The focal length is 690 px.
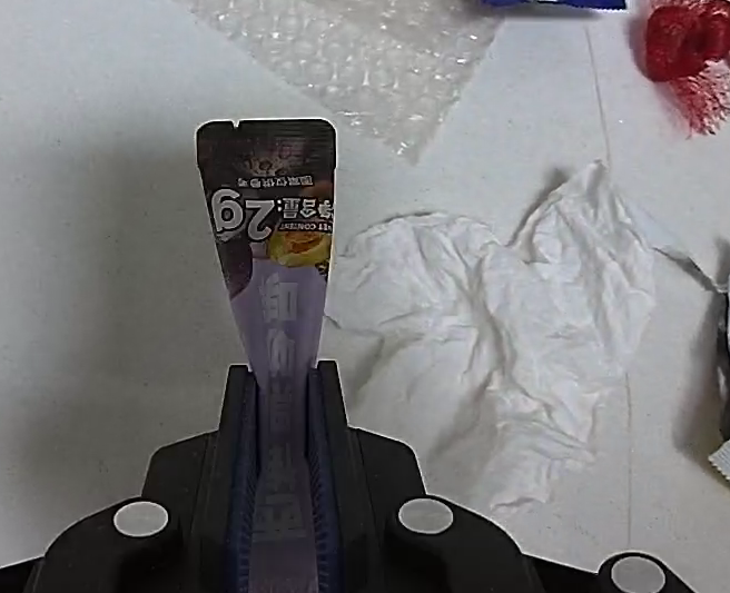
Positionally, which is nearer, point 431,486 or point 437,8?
point 431,486

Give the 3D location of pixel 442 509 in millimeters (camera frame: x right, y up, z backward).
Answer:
(10, -26, -82)

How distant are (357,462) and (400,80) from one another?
0.591 feet

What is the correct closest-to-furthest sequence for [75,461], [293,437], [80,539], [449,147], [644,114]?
[80,539]
[293,437]
[75,461]
[449,147]
[644,114]

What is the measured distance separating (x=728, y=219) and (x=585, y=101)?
7.8 centimetres

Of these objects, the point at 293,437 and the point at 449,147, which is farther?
the point at 449,147

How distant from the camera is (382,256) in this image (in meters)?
0.221

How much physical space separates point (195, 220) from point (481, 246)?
0.091 metres

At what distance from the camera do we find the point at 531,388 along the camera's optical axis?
20.2 cm

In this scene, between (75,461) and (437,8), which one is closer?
(75,461)

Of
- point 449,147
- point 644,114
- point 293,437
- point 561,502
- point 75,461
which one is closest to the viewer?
point 293,437

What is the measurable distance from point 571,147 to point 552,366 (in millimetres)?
92

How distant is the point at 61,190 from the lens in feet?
0.680

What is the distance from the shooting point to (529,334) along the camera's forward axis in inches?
7.93

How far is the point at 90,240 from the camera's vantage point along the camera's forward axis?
0.205m

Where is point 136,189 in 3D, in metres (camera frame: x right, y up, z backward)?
(-0.074, 0.034, -0.212)

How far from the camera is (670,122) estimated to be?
0.863 feet

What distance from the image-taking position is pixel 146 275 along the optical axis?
206 mm

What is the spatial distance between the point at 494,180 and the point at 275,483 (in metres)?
0.154

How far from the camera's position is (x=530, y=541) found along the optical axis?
0.206 metres

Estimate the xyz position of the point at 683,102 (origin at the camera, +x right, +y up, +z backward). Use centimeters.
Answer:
(14.0, 7.9, -26.6)

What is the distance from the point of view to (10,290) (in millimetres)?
195

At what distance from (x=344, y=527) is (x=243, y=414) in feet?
0.105
